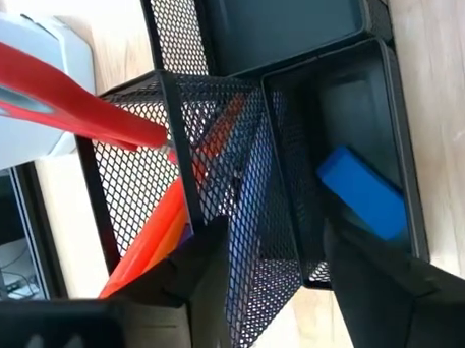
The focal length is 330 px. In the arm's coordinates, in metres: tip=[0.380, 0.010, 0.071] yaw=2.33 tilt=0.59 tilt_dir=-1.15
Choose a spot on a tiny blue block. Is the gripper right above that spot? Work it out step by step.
Tiny blue block: pixel (367, 194)
Where the gripper would land: (336, 187)
Error right in the picture: about 0.016 m
Error up in the picture: about -0.002 m
Picture right, in the arm's axes = (cos(yaw), sin(yaw)) = (cos(2.33), sin(2.33)) = (-0.688, 0.725)
Picture up, in the arm's axes = (-sin(yaw), cos(yaw)) = (-0.725, -0.688)
Move = error right * picture right + error up * picture up = 0.016 * (-0.688, 0.725) + (-0.002) * (-0.725, -0.688) = (-0.010, 0.013) m
Target = tip + move = (0.380, 0.010) + (-0.010, 0.013) = (0.370, 0.023) m
Length of the move = sqrt((-0.010)^2 + 0.013^2) = 0.016 m
Lined up (within 0.02 m)? 0.016 < 0.02, so yes
